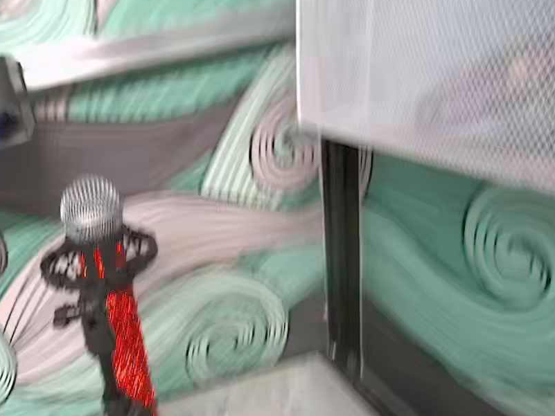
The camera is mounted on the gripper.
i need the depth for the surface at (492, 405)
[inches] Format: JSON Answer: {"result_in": 18.9}
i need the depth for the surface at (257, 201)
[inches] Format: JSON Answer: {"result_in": 23.8}
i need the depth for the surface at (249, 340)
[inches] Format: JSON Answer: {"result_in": 25.3}
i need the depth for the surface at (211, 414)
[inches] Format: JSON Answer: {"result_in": 20.3}
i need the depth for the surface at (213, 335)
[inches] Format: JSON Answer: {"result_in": 24.1}
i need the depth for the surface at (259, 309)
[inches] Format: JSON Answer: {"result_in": 25.2}
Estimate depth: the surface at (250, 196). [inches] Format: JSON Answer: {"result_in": 23.6}
